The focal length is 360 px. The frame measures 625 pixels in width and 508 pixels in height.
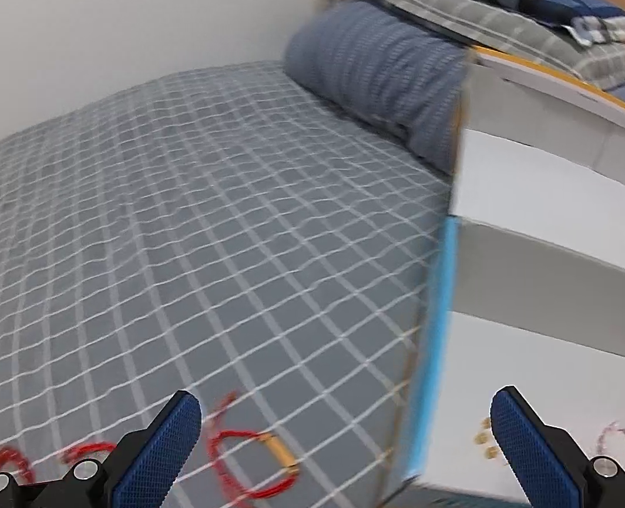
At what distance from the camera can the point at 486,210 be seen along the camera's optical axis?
11.84 inches

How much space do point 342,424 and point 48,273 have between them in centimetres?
44.3

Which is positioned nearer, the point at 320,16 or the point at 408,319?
the point at 408,319

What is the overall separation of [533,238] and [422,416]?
20.4cm

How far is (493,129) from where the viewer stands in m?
0.428

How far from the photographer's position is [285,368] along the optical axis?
0.311m

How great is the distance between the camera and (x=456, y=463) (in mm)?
243

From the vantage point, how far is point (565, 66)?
0.399 metres

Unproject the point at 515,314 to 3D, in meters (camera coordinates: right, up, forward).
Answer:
(0.214, -0.060, 0.335)

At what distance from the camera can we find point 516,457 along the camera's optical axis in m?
0.077

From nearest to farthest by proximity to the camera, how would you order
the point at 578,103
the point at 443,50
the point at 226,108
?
the point at 578,103, the point at 443,50, the point at 226,108

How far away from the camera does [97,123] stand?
73.8cm

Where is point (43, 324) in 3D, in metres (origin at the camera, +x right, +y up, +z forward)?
(-0.328, -0.071, 0.342)

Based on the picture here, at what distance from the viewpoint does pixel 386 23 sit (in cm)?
67.1

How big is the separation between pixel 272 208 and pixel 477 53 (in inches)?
14.13

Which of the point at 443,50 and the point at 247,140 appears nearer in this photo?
the point at 443,50

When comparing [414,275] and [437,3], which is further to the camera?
[437,3]

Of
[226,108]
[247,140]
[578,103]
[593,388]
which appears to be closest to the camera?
[593,388]

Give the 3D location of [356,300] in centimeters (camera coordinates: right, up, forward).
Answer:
(4.6, -4.8, 37.7)

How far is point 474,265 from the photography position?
12.48 inches

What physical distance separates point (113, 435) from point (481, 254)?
367mm

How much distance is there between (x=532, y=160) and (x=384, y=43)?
17.02 inches

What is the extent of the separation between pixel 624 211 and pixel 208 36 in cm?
108.3
